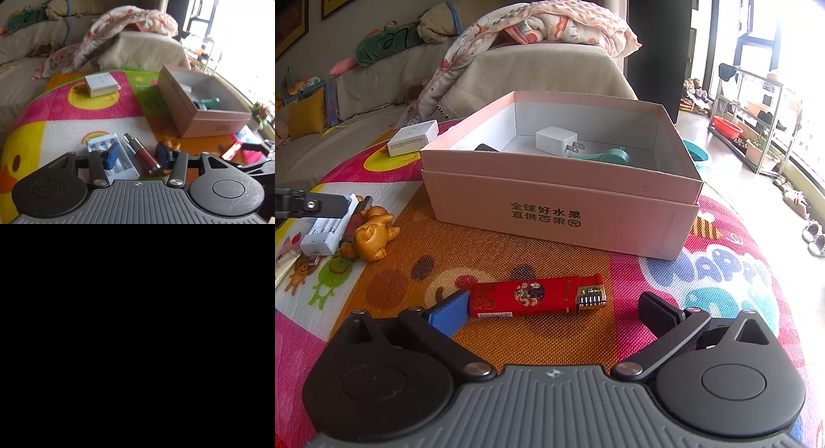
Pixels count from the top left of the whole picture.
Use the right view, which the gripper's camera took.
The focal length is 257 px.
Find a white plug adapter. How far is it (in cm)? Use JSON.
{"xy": [556, 141], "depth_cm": 28.9}
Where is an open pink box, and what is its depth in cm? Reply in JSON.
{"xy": [560, 203], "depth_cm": 16.5}
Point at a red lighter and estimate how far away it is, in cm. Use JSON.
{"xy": [538, 296], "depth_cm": 13.8}
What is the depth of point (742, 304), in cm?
14.6
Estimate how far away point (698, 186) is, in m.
0.135
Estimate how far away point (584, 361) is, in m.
0.126
